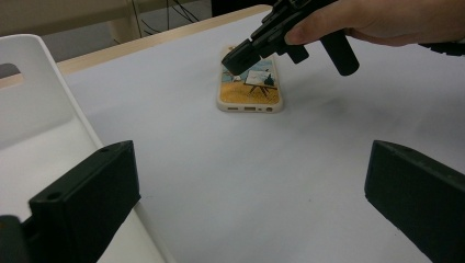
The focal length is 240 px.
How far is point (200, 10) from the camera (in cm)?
239.9
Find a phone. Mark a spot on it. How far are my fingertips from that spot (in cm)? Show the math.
Where the fingertips would meet: pixel (251, 147), depth: about 11.4 cm
Phone: pixel (249, 90), depth: about 30.0 cm
Ahead = object depth - fingertip depth = 30.0 - 11.4 = 18.6 cm
Right of the fingertips: about 1.3 cm
Down from the fingertips: about -6.0 cm
Total distance = sqrt(ahead^2 + right^2 + down^2) = sqrt(18.6^2 + 1.3^2 + (-6.0)^2) = 19.6 cm
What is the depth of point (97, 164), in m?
0.07
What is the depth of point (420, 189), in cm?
7.0
